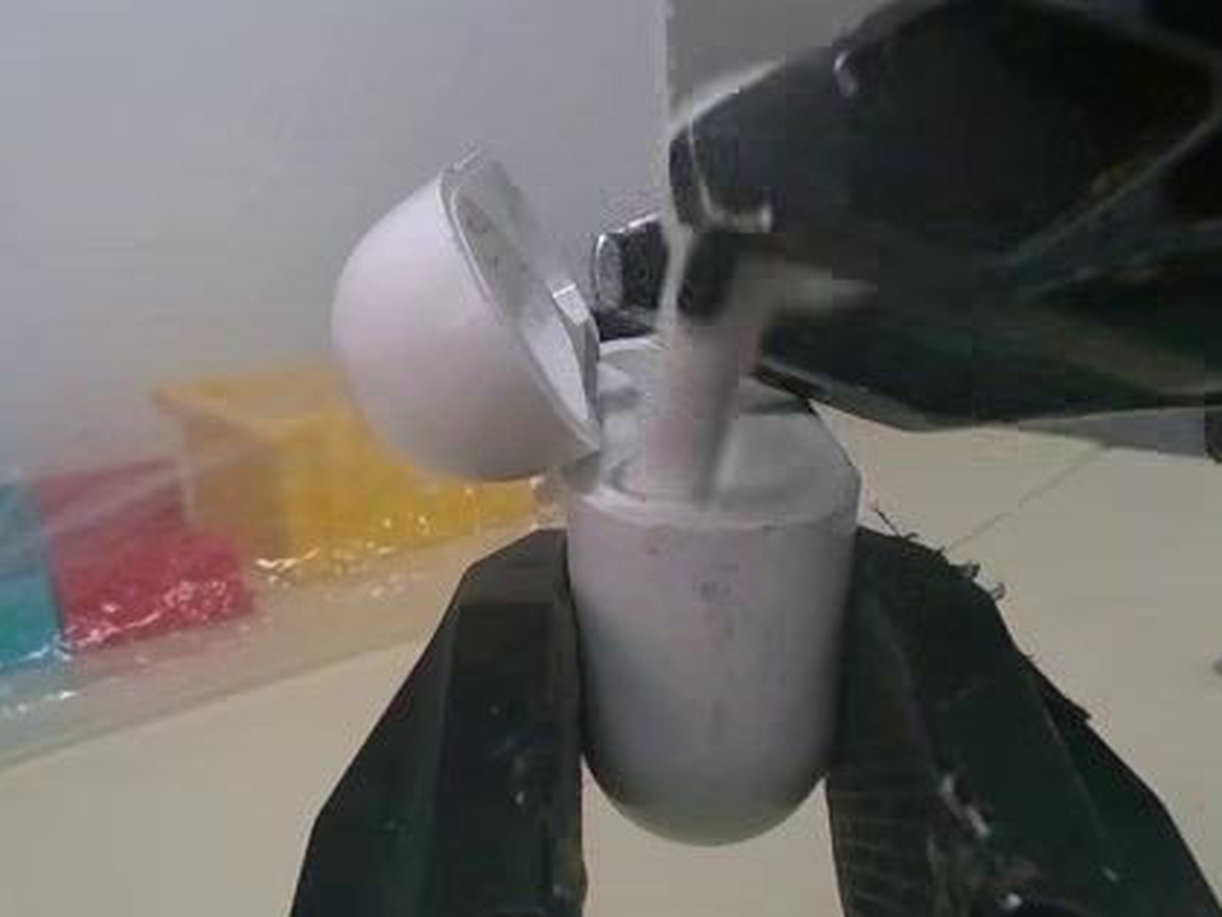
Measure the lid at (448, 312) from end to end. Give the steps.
Real size: about 2.0 cm
Edge pixels: (390, 212), (540, 471)
Size in pixels = sqrt((540 - 390)^2 + (471 - 212)^2) = 299 px
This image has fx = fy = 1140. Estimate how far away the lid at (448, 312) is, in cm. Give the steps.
Distance from the camera = focal length * real size / size in pixels = 1140 * 2.0 / 299 = 7.6 cm
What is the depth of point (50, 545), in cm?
47.2
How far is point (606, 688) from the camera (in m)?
0.078
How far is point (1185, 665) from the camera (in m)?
0.389
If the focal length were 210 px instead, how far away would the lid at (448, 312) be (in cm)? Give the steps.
Distance from the camera = focal length * real size / size in pixels = 210 * 2.0 / 299 = 1.4 cm
